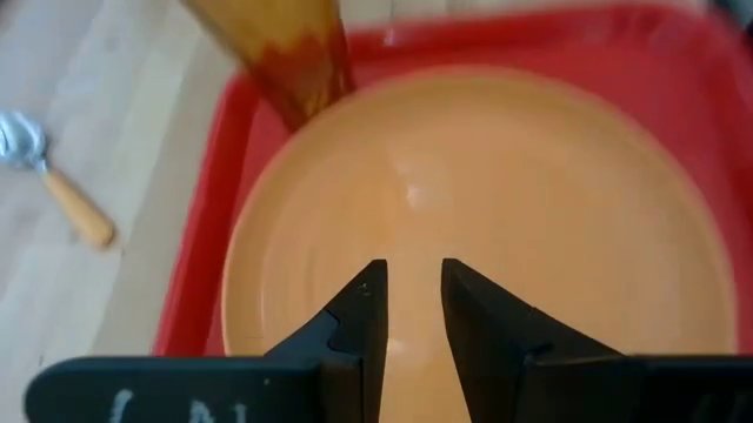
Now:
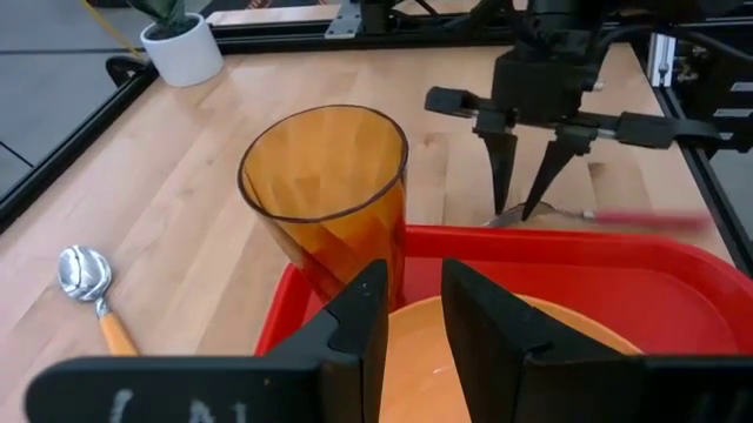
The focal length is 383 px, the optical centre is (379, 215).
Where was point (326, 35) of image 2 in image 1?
out of view
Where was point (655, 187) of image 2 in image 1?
out of view
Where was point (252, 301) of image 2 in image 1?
[197, 136]
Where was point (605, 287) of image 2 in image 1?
[574, 60]
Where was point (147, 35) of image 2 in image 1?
out of view
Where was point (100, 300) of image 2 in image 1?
[41, 161]
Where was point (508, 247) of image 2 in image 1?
[466, 33]
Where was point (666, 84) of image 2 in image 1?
out of view
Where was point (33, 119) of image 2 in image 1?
out of view
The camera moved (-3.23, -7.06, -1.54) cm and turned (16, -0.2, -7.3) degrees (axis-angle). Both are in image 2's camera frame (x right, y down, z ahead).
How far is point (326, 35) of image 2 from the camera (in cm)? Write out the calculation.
In image 1: out of view, so can't triangulate
Estimated depth ≈ 59.8 cm
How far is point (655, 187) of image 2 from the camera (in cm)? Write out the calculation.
In image 1: out of view, so can't triangulate
Estimated depth ≈ 35.6 cm
